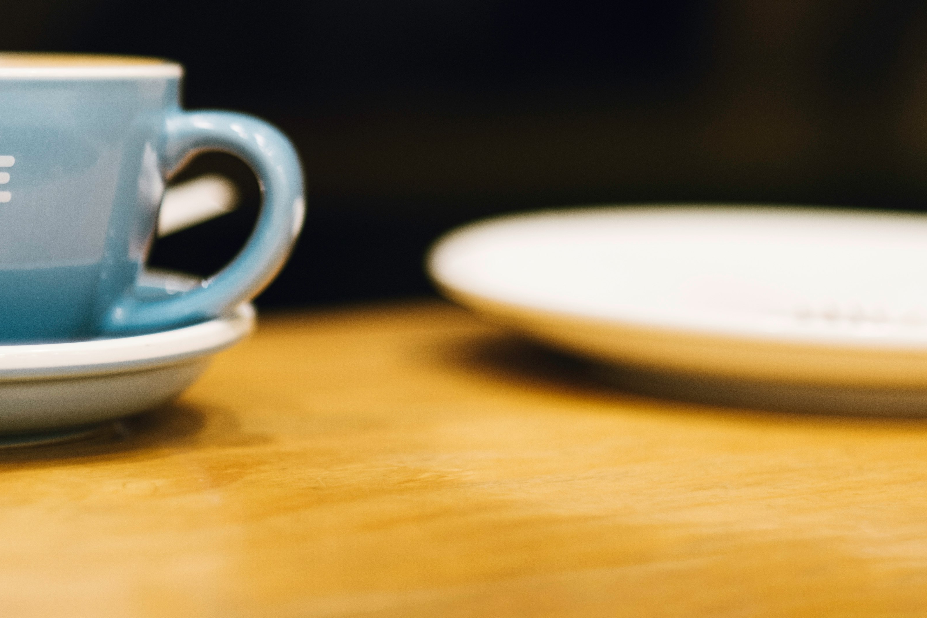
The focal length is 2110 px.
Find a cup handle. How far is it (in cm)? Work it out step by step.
Location: (262, 239)
Endpoints: (179, 325), (267, 123)
Span in the image = sqrt((267 - 179)^2 + (325 - 123)^2) = 220 px
Actual span ≈ 4.5 cm
Depth = focal length * actual span / span in the image = 2110 * 4.5 / 220 = 43.2 cm
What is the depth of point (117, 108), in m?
0.43
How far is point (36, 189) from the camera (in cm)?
41.7
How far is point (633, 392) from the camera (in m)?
0.50
